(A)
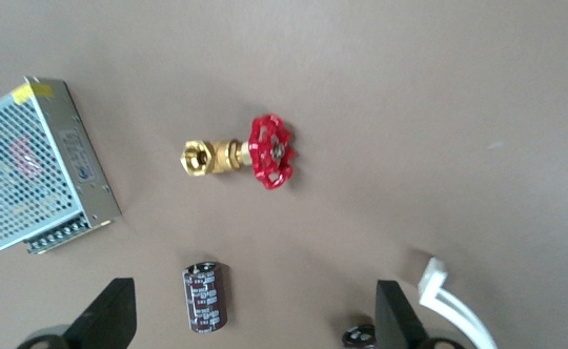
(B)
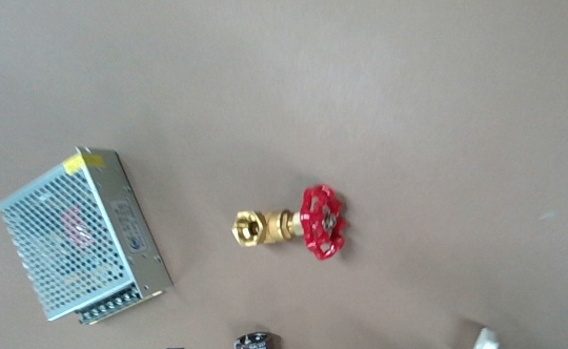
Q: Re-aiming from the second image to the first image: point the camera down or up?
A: down
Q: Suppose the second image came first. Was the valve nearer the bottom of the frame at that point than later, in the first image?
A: yes
